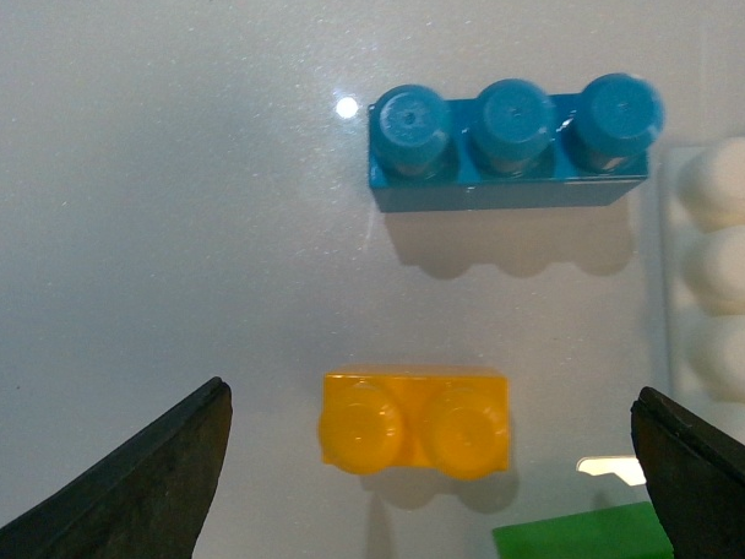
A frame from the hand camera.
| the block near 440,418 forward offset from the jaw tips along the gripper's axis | 0.028 meters |
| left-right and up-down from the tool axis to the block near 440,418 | right by 0.008 meters, then down by 0.033 meters |
